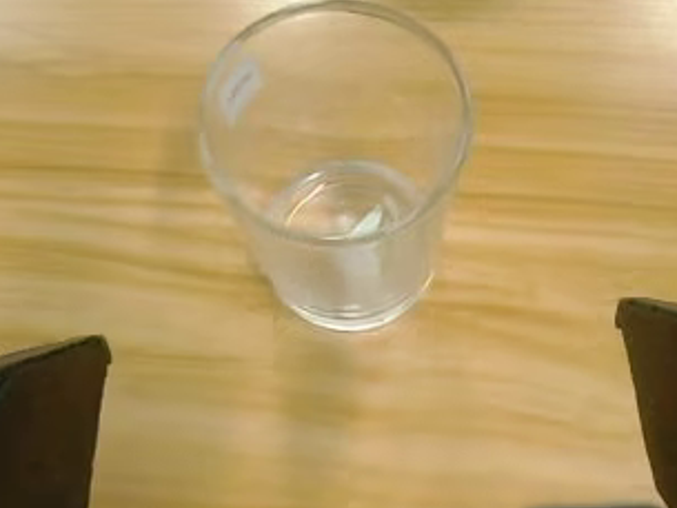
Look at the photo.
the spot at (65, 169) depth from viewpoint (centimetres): 28.5
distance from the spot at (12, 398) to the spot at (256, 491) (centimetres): 14.9
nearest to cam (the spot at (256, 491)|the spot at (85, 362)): spot at (85, 362)
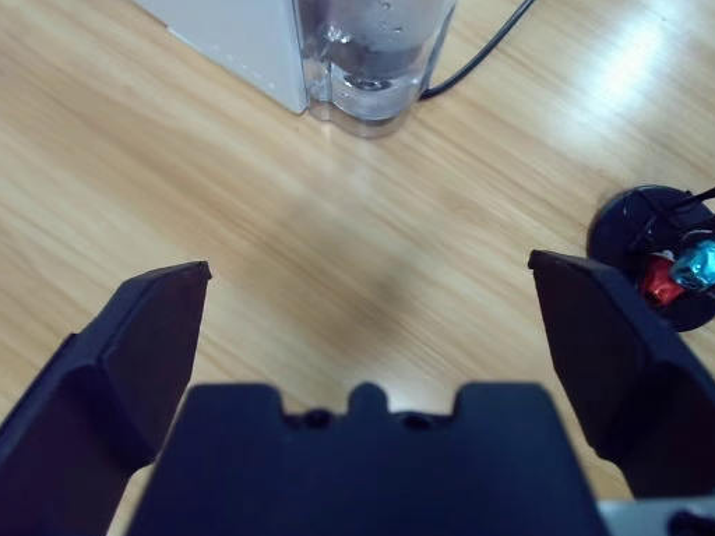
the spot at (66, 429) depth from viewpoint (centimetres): 7.0
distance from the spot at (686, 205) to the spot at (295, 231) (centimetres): 27.6
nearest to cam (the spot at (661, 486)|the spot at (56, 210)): spot at (661, 486)
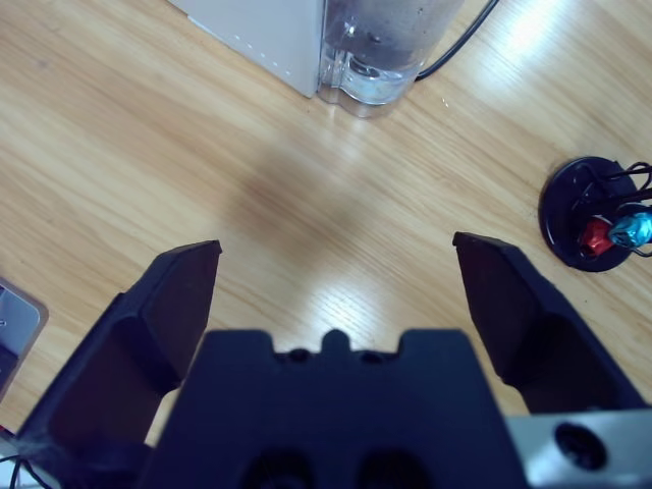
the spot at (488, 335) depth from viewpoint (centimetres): 9.7
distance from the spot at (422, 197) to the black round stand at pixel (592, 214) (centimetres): 15.1
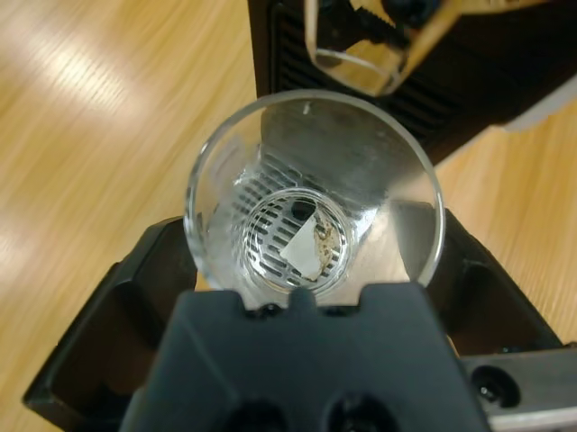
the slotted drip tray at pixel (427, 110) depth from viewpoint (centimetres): 8.8
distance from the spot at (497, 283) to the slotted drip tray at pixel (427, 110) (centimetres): 5.8
